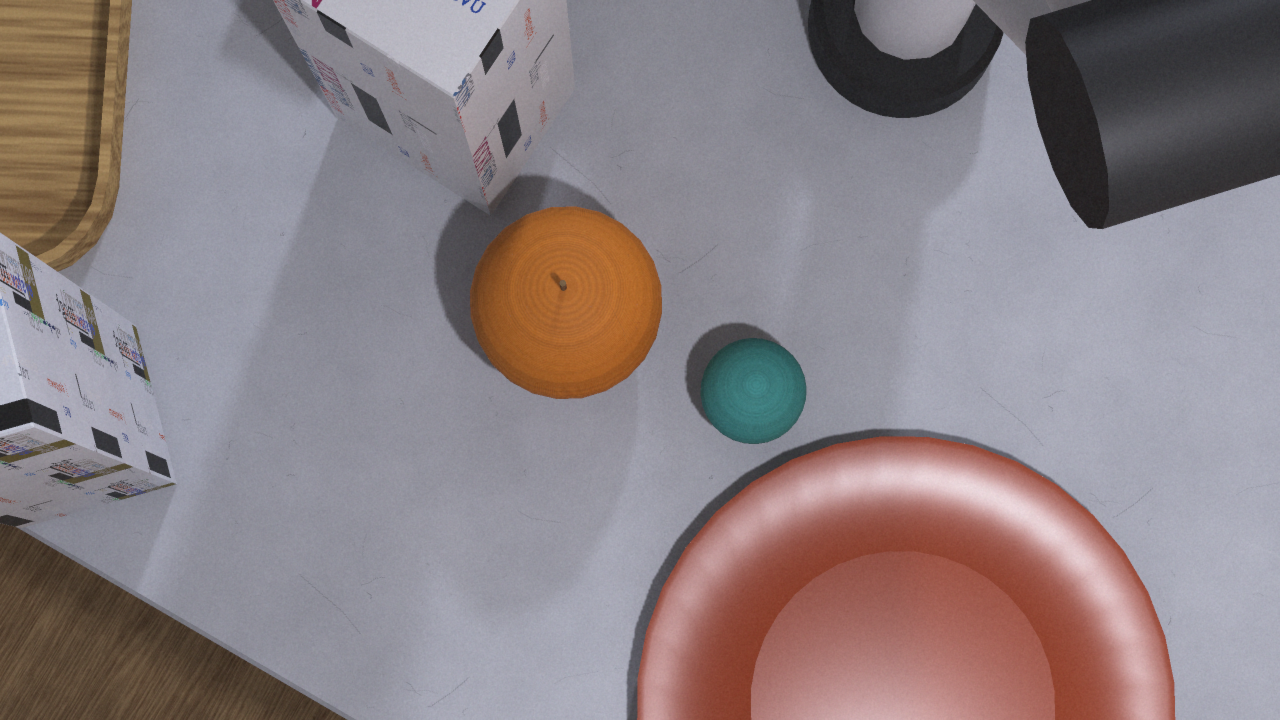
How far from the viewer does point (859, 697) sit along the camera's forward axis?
0.893 m

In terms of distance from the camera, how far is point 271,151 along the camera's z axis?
0.928 metres

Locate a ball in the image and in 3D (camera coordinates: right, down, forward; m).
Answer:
(753,391), at (0.045, 0.012, 0.871)

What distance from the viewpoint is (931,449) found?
896 millimetres

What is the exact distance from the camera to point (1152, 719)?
883 millimetres

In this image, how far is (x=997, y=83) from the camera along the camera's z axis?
93.3 cm

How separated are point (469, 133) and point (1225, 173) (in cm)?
29.9

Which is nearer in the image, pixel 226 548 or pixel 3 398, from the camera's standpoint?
pixel 3 398

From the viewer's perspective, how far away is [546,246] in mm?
854

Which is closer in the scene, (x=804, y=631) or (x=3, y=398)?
(x=3, y=398)

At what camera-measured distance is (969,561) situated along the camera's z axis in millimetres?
900

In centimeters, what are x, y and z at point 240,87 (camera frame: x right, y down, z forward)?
(-16.8, -11.5, 93.1)

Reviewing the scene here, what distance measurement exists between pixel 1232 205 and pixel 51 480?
49.0 cm

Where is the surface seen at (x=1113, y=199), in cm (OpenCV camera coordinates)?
(12.4, -4.2, 57.8)

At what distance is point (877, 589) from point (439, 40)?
30.6 cm

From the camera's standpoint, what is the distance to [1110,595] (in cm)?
89.0

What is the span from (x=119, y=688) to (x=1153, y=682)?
848mm

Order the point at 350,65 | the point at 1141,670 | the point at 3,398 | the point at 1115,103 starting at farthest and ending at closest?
the point at 1141,670 > the point at 350,65 > the point at 3,398 > the point at 1115,103
